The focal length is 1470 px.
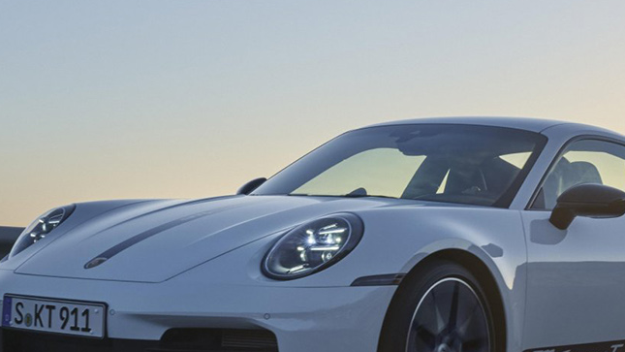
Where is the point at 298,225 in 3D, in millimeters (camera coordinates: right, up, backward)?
(-49, -181, -5379)

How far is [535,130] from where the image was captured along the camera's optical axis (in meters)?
6.61

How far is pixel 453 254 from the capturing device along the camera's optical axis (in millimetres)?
5489

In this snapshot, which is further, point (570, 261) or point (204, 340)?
point (570, 261)

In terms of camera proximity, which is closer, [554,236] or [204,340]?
[204,340]

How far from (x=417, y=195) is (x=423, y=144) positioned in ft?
1.49

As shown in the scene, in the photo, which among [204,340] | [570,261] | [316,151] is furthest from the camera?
[316,151]

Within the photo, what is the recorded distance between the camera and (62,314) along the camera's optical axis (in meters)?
5.32

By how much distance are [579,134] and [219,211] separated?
180 cm

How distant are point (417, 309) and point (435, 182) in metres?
1.24

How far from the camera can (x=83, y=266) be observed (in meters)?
5.50

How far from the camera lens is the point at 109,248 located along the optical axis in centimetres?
559

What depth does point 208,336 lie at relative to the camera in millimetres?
5089

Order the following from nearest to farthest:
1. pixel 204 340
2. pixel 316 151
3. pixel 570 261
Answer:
pixel 204 340 → pixel 570 261 → pixel 316 151

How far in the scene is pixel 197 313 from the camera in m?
5.04

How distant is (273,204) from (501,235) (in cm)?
94

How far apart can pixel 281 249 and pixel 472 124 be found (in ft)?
5.96

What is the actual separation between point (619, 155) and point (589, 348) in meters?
1.17

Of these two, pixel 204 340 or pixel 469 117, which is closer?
pixel 204 340

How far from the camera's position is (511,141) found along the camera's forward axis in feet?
21.4

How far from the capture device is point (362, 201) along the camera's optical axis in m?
5.98

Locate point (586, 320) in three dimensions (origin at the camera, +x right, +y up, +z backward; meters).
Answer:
(1.14, -0.60, -6.08)

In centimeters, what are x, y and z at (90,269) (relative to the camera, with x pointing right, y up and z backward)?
(-82, -34, -546)
